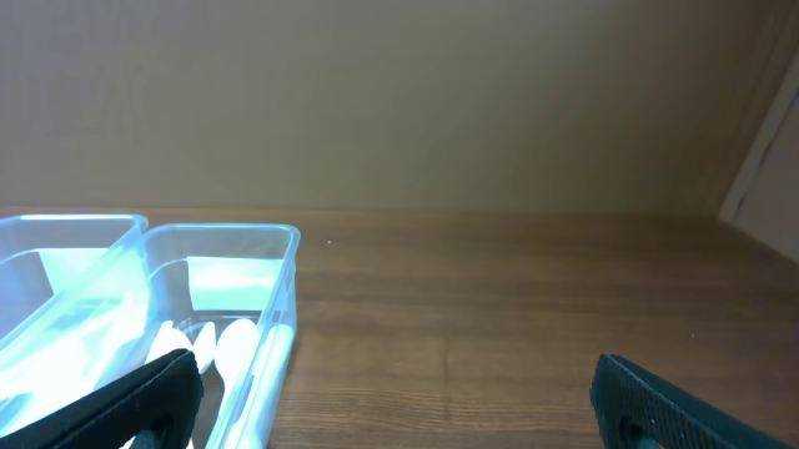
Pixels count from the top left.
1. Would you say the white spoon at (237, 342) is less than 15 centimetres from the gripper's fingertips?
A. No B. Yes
A
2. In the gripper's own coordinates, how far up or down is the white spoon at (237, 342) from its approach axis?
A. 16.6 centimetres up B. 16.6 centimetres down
B
